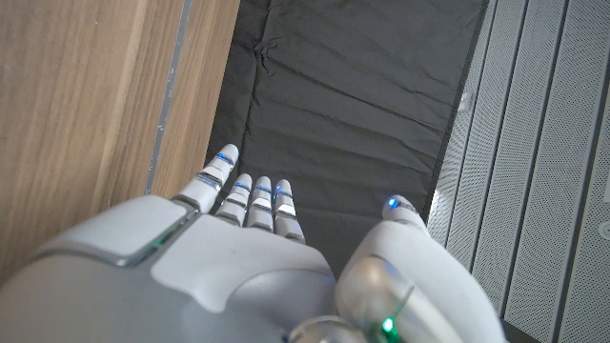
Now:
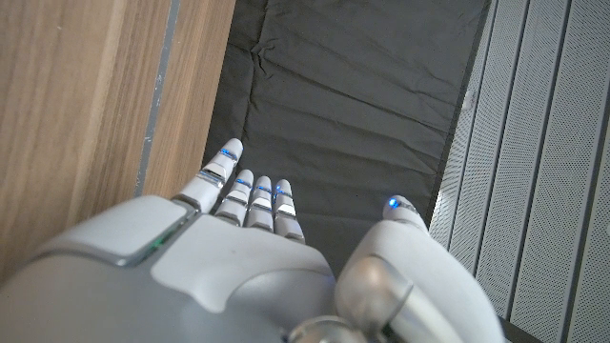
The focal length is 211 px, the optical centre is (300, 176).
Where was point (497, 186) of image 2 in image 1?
[493, 185]
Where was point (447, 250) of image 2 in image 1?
[445, 248]
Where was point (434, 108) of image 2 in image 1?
[431, 108]
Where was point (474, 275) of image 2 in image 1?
[472, 274]
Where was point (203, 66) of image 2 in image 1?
[209, 62]
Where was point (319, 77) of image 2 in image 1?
[320, 76]
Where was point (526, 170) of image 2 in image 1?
[522, 169]
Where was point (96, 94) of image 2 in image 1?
[121, 82]
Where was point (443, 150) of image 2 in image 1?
[440, 149]
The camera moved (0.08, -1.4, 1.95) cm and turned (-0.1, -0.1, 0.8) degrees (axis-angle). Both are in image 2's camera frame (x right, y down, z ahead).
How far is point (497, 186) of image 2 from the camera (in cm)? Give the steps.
Same point in image 1: (493, 185)
Lens distortion: small
With the camera's turn undone = (493, 185) rotated by (0.1, 0.1, -0.8) degrees = (494, 182)
Shift in y = 182 - 186 = -4 px, too small to triangulate
Depth by eye ≈ 126.8 cm
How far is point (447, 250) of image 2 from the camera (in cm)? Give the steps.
Same point in image 1: (445, 248)
Lens distortion: small, but non-square pixels can throw off triangulation
Depth by eye ≈ 146.7 cm
